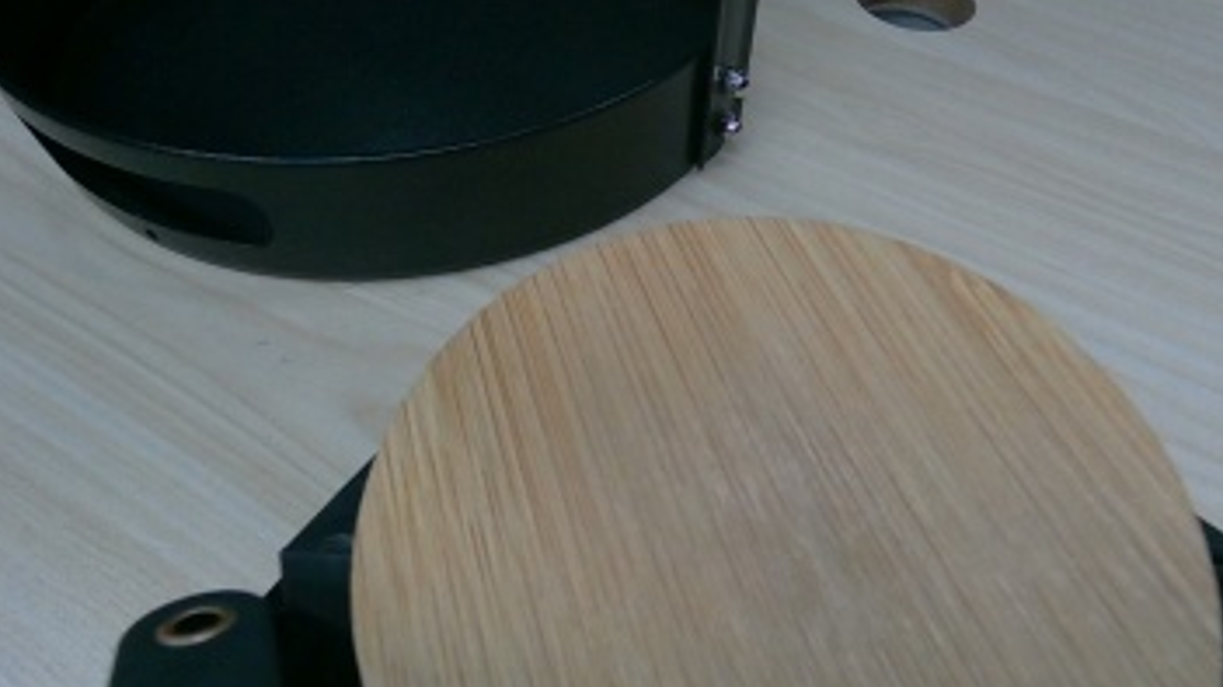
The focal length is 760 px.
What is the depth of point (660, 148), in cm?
22.1
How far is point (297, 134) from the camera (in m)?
0.25
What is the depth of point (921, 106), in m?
0.27
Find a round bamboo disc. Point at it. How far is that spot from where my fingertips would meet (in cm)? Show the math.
Where the fingertips would meet: at (720, 472), depth: about 11.2 cm
Round bamboo disc: at (785, 535), depth: about 6.8 cm
Forward = object depth - fingertip depth = 6.8 - 11.2 = -4.4 cm
Right of the fingertips: about 0.2 cm
Down from the fingertips: about 0.2 cm
Total distance = sqrt(forward^2 + right^2 + down^2) = sqrt((-4.4)^2 + 0.2^2 + 0.2^2) = 4.4 cm
